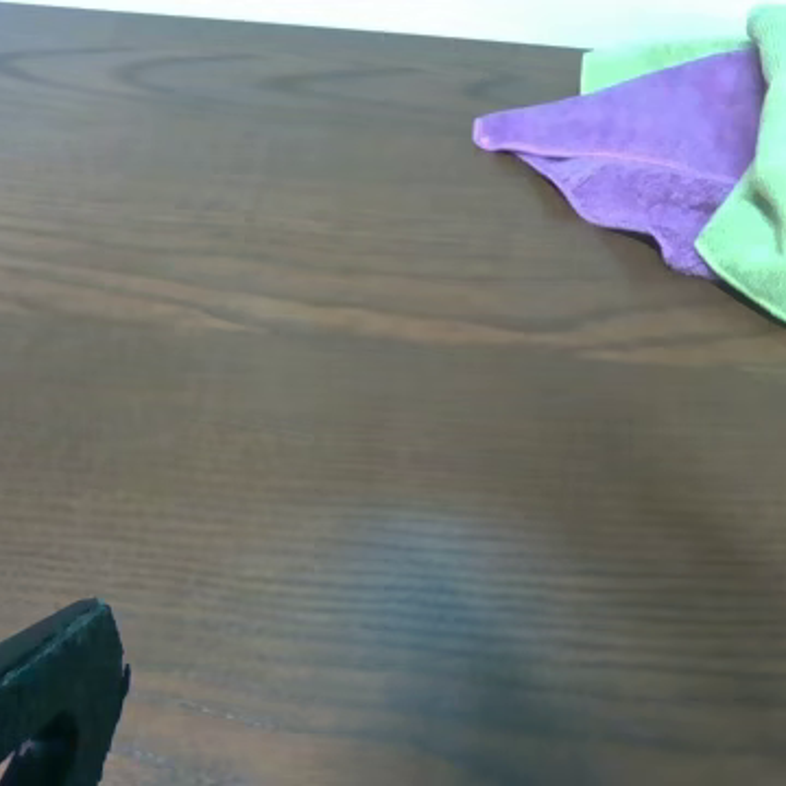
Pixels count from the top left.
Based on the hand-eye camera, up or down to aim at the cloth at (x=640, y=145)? up
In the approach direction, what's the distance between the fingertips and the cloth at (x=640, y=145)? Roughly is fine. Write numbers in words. three hundred thirty-eight millimetres
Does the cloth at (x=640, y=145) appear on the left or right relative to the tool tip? right
